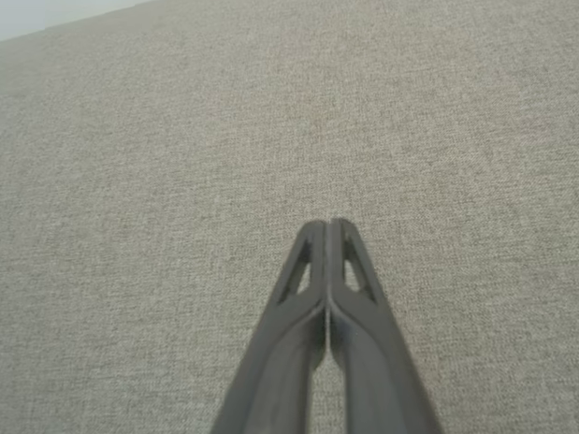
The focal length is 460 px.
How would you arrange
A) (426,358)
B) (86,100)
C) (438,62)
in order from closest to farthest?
(426,358), (438,62), (86,100)

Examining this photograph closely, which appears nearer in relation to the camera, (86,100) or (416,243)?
(416,243)

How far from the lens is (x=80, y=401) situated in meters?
0.172

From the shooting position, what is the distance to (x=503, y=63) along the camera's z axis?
0.211 m

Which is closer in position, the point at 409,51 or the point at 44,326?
the point at 44,326

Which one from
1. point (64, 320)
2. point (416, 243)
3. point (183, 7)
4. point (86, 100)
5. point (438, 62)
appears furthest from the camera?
point (183, 7)

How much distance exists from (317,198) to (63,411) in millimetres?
122

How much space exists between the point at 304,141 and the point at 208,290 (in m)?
0.081

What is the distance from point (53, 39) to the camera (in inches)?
16.25

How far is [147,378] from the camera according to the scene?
16.9 centimetres

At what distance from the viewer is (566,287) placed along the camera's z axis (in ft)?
0.461

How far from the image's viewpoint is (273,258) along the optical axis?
0.595 ft

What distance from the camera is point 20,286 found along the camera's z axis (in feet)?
0.699

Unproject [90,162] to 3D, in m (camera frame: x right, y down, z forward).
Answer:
(-0.102, -0.028, 0.252)

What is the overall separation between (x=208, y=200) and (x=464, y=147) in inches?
4.46

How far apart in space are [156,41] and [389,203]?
240 millimetres

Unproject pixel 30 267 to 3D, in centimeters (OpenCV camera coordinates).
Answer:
(-11.5, 2.2, 21.8)

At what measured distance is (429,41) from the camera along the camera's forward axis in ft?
0.782

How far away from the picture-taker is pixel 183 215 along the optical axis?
208 mm

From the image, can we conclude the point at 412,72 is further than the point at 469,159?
Yes

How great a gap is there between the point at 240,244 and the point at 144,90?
14.6cm

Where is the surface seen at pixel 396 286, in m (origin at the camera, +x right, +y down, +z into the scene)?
(0.038, 0.025, 0.159)

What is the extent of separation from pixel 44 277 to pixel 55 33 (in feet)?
0.990
